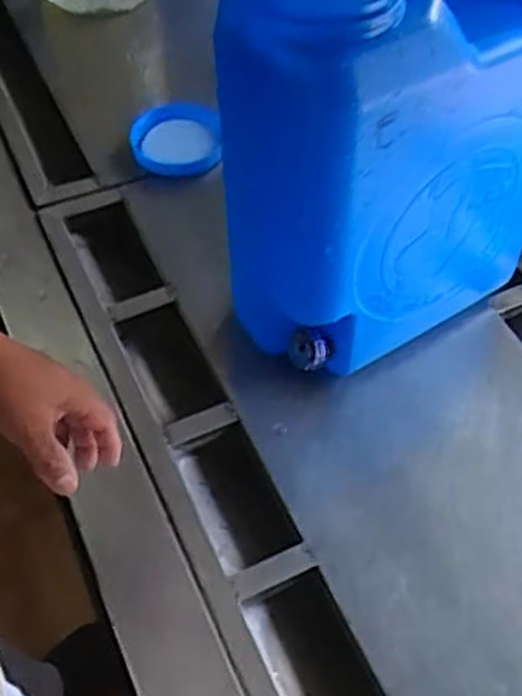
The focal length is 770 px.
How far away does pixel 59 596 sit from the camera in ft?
4.472

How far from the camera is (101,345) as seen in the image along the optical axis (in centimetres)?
91.5

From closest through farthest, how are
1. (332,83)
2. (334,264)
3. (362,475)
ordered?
1. (332,83)
2. (334,264)
3. (362,475)

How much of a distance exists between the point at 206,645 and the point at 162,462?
196 millimetres

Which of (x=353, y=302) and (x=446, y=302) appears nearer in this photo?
(x=353, y=302)

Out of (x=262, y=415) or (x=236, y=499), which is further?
(x=236, y=499)

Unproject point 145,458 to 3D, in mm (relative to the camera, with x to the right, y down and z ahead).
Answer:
(-118, 114, 801)

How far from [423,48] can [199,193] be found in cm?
51.9

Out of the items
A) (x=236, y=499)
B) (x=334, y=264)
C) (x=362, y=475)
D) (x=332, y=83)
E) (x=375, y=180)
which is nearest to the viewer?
(x=332, y=83)

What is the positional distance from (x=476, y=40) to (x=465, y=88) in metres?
0.048

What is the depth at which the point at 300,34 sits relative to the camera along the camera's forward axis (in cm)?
54.5

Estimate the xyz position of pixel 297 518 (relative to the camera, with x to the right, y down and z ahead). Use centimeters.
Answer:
(3.6, 16.7, 76.1)

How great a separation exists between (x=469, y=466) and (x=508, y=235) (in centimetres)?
26.1

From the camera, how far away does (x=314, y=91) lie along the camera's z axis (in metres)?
0.563

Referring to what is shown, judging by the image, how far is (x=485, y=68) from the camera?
0.632m

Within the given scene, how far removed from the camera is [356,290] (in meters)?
0.718

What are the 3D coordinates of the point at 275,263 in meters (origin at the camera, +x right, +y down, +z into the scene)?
(0.014, -0.081, 0.737)

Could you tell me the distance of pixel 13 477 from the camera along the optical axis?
4.804 ft

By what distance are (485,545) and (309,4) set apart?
50.9 cm

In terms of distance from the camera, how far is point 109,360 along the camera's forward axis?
912 millimetres

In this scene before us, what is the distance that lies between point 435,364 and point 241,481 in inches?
10.60

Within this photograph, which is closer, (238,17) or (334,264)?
(238,17)

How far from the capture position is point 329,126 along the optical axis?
58.1 centimetres
